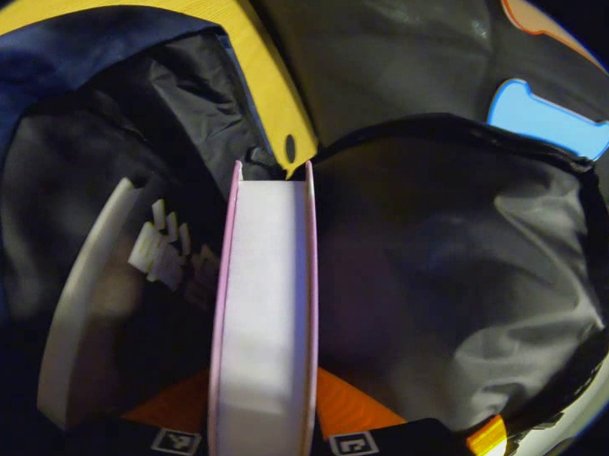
### camera to pixel <240, 302> distance pls
Report lengths in inches. Reply in plain English.
I'd say 4.4 inches.

### So how far away from us is pixel <131, 430> in this picture (inches)? Reply in plain English.
Its depth is about 2.0 inches.

### camera distance: pixel <328, 138> less than pixel <334, 101>?
no

### Calculate the distance from pixel <131, 430> to pixel <313, 144>. Report lengths in inches. Reply in plain English.
Around 23.3 inches.

### Now find how far pixel <334, 101> is from pixel <362, 438>. Report lengths in inches. Reply in plain English.
19.1 inches

### the camera and pixel <288, 236> more than 2.3 inches apart?
yes

